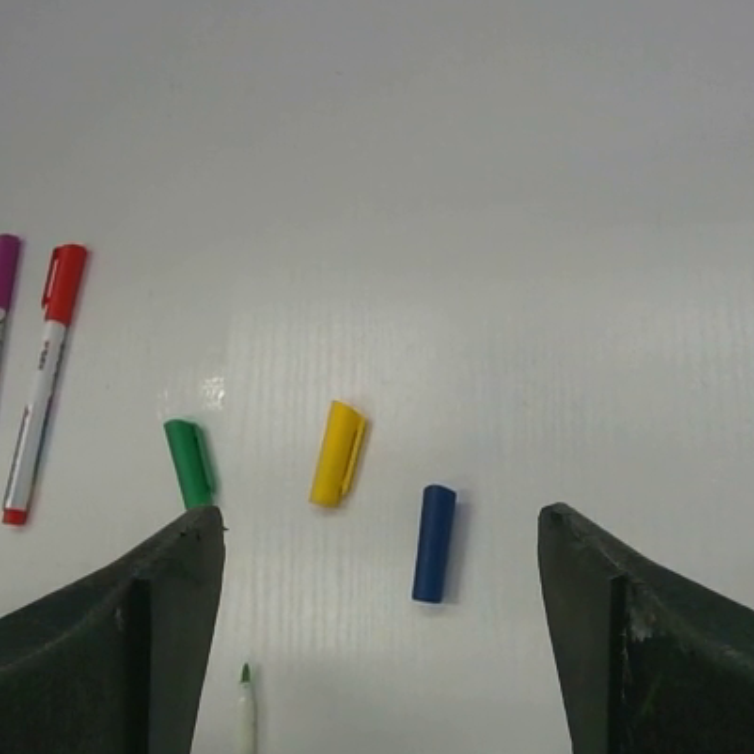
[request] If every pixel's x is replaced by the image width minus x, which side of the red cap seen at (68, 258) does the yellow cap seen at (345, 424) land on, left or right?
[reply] left
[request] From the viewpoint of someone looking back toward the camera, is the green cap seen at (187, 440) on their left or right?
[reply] right
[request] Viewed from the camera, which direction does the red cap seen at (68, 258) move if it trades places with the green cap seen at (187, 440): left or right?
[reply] right
